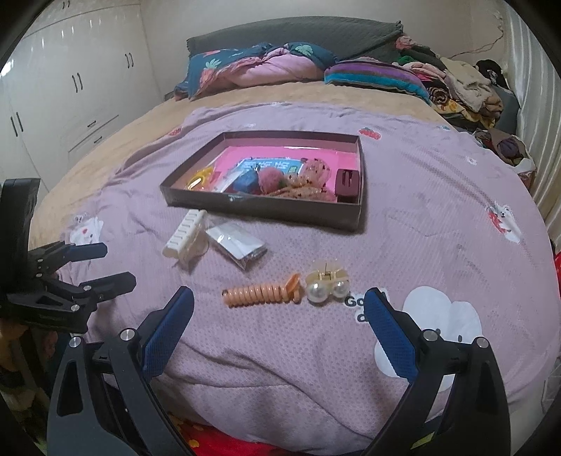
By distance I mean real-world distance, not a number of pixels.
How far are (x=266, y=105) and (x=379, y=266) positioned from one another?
656 mm

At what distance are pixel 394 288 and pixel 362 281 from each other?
0.118ft

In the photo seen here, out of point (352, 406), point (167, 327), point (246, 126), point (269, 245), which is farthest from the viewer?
point (246, 126)

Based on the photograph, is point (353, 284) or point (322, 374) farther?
point (353, 284)

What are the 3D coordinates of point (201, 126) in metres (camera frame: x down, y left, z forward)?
(-0.320, 0.237, 0.581)

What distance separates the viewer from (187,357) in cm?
17.8

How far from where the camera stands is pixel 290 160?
37.7 cm

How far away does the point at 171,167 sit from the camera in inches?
16.47

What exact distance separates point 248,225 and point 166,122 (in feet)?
2.981

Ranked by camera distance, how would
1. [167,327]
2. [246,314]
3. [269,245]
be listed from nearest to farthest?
[167,327], [246,314], [269,245]

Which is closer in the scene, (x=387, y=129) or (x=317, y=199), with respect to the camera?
(x=317, y=199)

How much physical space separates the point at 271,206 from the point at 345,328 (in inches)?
6.37

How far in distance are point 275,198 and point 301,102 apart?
0.587 m

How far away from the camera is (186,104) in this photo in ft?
3.610

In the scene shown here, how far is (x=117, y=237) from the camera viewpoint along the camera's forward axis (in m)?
0.292

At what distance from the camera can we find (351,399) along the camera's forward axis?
13.9 cm

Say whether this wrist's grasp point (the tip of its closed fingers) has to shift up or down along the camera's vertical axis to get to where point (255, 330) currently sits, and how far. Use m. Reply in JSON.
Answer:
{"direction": "down", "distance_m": 0.057}

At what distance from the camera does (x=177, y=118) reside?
83.2 centimetres

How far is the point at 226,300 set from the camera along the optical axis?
0.205 m

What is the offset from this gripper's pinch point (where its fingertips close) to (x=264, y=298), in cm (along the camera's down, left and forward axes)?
(3.0, 1.4, 7.3)

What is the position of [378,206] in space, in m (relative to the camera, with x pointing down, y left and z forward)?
(-0.033, -0.137, 0.273)

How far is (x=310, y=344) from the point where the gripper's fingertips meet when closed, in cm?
8.3

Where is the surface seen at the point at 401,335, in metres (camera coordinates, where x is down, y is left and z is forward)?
(0.042, -0.049, 0.069)

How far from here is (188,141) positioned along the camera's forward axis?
496 mm

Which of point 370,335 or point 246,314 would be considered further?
point 246,314

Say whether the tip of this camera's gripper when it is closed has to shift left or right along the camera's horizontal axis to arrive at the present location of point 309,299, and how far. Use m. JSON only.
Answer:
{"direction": "right", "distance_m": 0.029}

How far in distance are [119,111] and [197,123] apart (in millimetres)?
2153
